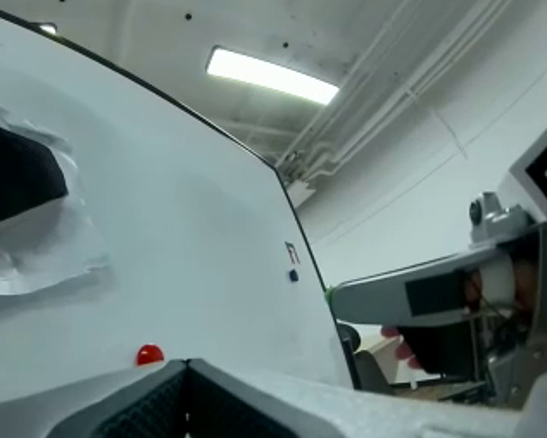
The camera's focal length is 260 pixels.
<question>am i right that point 64,206 is further from camera than point 44,300</question>
<answer>yes</answer>
<question>Quick one: depth of point 126,142? A rough figure will do.</question>
<answer>32 centimeters</answer>
<question>Based on this photo, what's the distance between point 64,206 and point 214,30? A rough figure will do.</question>
<answer>266 centimeters</answer>
<question>Find the distance between point 214,30 and the camera. A rough figure will do.</question>
<answer>215 centimeters</answer>
